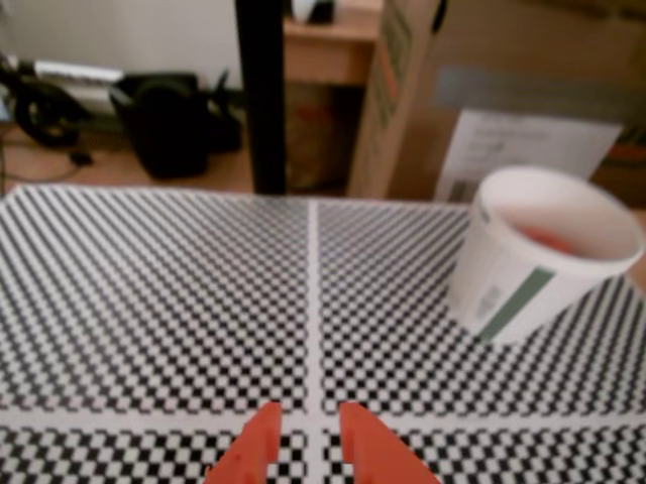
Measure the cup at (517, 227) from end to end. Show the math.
True size ≈ 8.9 cm
Edge pixels: (485, 178), (568, 305)
Apparent size = √((568 − 485)² + (305 − 178)²) = 152 px
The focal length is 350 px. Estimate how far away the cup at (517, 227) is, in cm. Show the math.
Depth = focal length × true size ÷ apparent size = 350 × 8.9 ÷ 152 = 20.5 cm
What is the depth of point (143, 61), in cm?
117.2
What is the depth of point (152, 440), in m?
0.186
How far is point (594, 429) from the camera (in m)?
0.212
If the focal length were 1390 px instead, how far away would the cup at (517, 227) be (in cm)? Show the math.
Depth = focal length × true size ÷ apparent size = 1390 × 8.9 ÷ 152 = 81.4 cm
